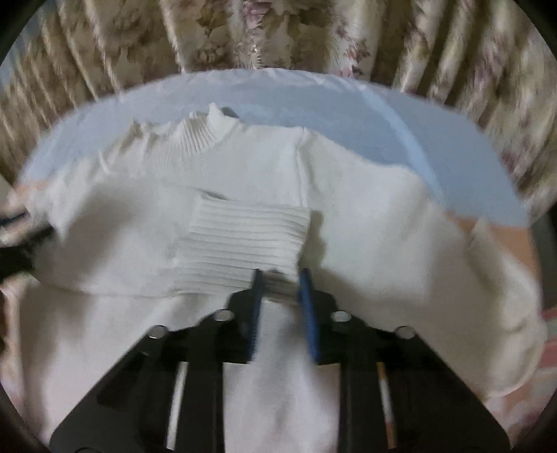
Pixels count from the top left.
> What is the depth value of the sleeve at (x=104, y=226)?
14.0 cm
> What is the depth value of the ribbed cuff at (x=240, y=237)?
13.8 cm
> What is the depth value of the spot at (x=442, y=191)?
17.6 cm
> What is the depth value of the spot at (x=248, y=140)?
18.4 cm
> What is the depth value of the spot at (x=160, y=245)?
13.4 cm
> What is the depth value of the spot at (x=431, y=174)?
18.5 cm
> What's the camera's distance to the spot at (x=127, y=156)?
18.2 cm
